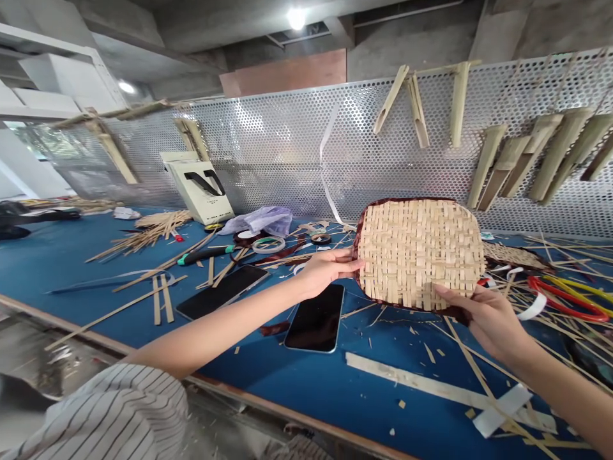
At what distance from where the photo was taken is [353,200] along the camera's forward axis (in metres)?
0.664

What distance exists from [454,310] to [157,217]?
1.085 meters

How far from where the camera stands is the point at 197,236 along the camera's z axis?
744mm

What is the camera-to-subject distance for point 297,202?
0.822 meters

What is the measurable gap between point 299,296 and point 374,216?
193 mm

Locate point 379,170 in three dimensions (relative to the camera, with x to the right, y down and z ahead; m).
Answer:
(0.220, -0.236, 0.579)

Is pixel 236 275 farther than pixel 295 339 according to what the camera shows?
Yes

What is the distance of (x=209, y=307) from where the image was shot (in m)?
0.394

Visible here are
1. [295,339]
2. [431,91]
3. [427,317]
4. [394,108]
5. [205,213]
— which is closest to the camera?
[427,317]

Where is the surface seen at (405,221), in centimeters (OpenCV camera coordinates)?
(15.4, -1.9, 29.6)

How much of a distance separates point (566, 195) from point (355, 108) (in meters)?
0.613

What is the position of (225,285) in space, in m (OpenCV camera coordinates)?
(-0.164, 0.152, 0.439)

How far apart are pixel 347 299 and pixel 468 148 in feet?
1.856

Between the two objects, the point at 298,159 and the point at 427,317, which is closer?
the point at 427,317

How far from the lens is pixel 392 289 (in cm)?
28.7

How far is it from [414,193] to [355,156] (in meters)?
0.230

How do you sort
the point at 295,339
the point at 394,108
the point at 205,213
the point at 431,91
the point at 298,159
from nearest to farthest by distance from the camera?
1. the point at 295,339
2. the point at 431,91
3. the point at 394,108
4. the point at 298,159
5. the point at 205,213

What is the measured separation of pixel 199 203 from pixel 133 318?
500mm

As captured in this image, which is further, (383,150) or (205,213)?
(205,213)

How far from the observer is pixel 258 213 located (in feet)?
2.199

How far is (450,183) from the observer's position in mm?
515

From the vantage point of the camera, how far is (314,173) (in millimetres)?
677

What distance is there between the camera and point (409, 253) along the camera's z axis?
0.944 feet
